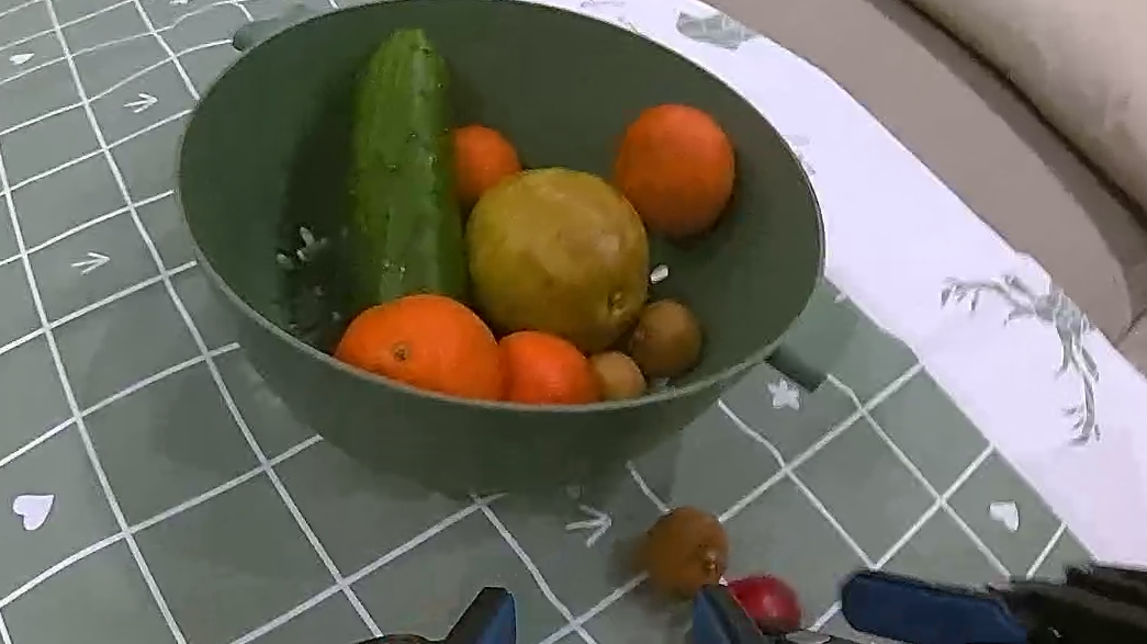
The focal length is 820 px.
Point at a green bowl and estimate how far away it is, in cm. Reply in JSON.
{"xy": [552, 77], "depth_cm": 30.3}
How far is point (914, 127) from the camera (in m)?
0.482
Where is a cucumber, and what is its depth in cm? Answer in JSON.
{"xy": [406, 230], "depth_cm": 24.4}
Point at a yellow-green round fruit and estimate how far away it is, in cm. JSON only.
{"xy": [552, 240], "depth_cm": 24.8}
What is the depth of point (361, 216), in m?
0.248
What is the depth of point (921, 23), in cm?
57.8
